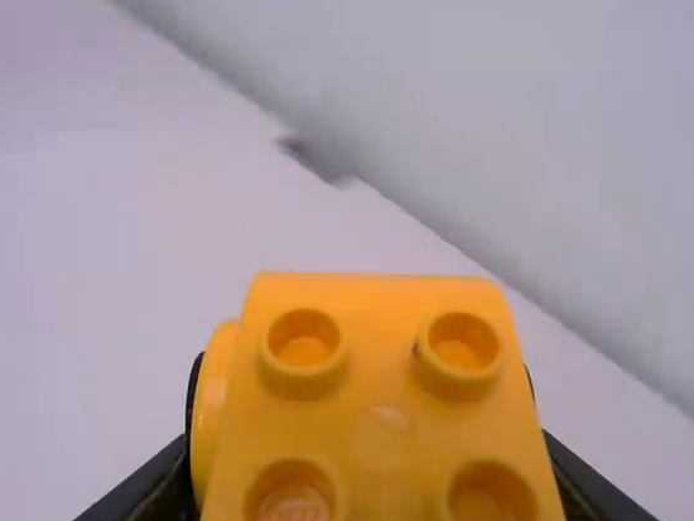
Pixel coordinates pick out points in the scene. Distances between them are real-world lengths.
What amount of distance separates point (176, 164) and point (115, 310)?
5.49 inches

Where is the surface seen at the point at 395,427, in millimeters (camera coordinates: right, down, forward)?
(6, 21, 62)

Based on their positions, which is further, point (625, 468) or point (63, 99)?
point (63, 99)

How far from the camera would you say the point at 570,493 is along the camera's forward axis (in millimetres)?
62

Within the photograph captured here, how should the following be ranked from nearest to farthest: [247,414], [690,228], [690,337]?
[247,414], [690,228], [690,337]

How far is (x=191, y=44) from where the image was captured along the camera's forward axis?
492mm

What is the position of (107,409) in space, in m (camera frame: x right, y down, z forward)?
(-0.112, 0.070, 0.231)

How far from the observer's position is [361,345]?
0.071 meters

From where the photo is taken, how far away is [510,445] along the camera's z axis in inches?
2.40

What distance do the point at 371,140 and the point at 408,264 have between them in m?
0.121

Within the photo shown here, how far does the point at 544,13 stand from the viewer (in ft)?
1.013

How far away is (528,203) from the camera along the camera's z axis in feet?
1.211

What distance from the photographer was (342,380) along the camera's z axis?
6.6cm

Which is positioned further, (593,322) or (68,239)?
(593,322)

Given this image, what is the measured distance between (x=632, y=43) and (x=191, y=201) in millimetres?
295

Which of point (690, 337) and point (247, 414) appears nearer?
point (247, 414)

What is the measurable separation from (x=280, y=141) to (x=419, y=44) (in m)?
0.140

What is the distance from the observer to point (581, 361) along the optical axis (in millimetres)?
347

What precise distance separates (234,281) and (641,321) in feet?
0.969

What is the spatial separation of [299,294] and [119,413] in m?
0.193

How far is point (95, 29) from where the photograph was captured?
0.467 m

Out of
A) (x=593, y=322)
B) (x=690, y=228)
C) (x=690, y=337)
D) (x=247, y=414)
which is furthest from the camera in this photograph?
(x=593, y=322)

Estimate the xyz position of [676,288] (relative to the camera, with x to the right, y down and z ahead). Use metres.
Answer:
(0.230, 0.019, 0.335)
